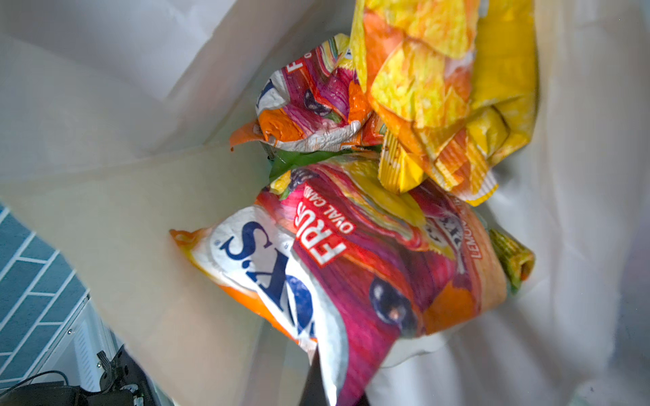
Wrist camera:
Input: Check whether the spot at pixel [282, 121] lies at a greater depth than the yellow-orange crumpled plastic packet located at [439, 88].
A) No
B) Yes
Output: B
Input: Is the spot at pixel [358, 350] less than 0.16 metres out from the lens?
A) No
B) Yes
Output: B
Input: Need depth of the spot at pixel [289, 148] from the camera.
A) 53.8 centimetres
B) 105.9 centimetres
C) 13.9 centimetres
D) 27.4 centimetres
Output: C
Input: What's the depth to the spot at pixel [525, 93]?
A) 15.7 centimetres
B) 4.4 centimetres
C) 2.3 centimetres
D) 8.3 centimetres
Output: D
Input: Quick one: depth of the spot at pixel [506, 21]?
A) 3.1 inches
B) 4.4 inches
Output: A
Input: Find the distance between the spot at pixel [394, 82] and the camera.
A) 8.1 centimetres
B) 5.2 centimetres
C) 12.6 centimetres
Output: A
